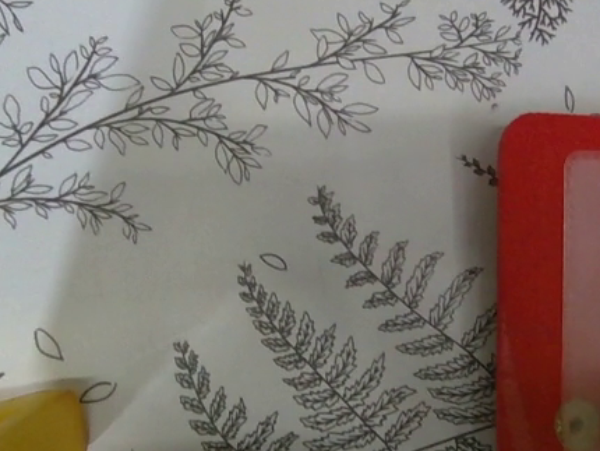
what is distance of the card holder at column 529, row 298 to the camera
Use centimeters. Tell me briefly. -> Looks like 9.6 centimeters.
I want to know how far the spot at pixel column 441, row 376 is from the card holder at column 529, row 298. Use centimeters. Tell me briefly. -> Roughly 2.2 centimeters in a straight line.
How far is the spot at pixel column 39, row 272 to the spot at pixel column 230, row 400? Use centimeters. Tell me briefly. -> My estimate is 4.2 centimeters.
